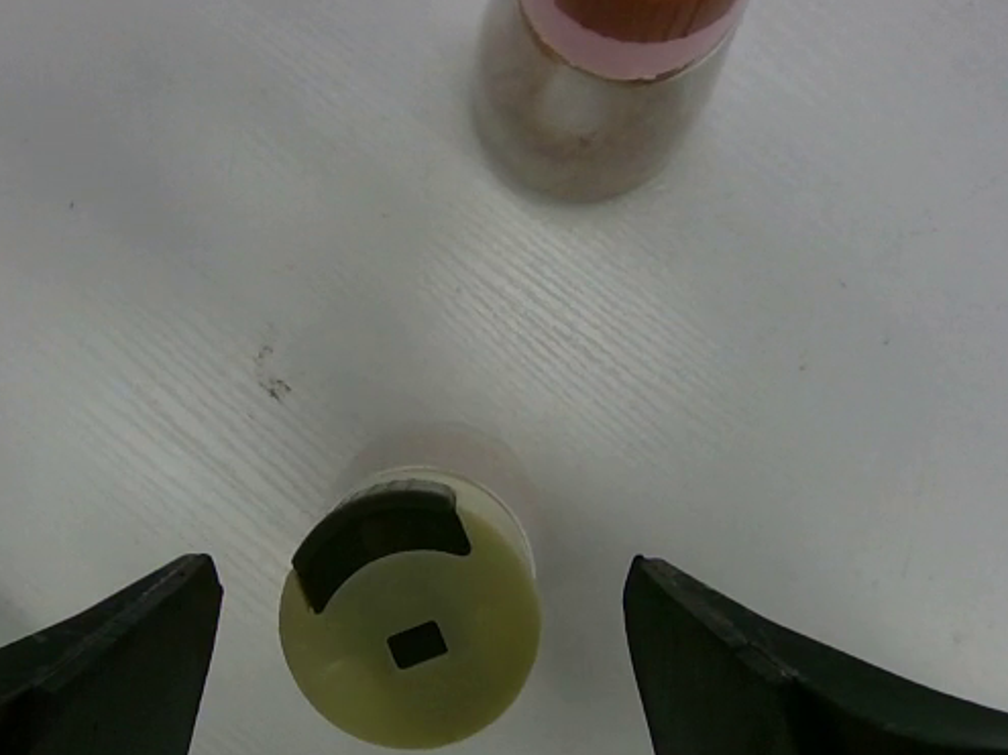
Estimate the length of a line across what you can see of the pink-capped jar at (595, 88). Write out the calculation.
Real size ≈ 6.7 cm
Opposite edges: (477, 88), (711, 88)
Size in pixels = 711 − 477 = 234 px
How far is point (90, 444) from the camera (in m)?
0.251
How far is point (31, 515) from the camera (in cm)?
25.4
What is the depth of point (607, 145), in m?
0.204
